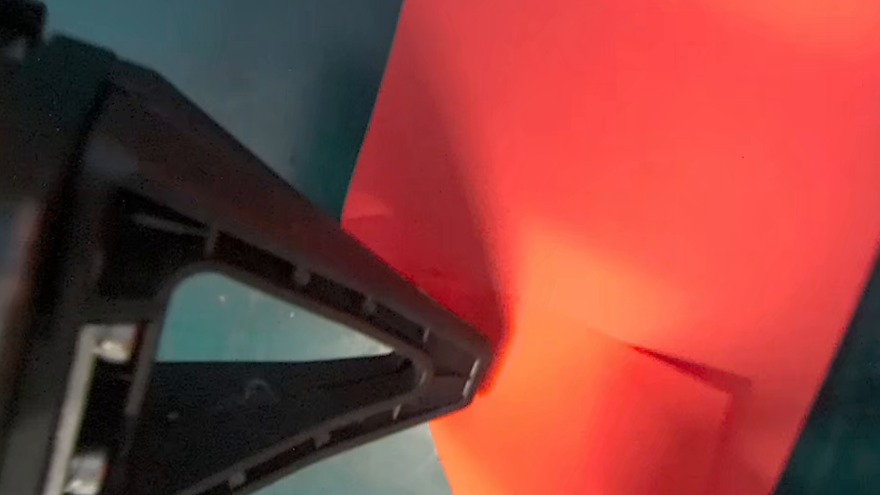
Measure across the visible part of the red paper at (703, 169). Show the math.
Actual size ≈ 9.7 cm
Edge pixels: (397, 33), (877, 247)
Size in the image = √((877 − 397)² + (247 − 33)²) = 526 px
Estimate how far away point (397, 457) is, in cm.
14.5
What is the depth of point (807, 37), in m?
0.101
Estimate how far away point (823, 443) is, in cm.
10.6
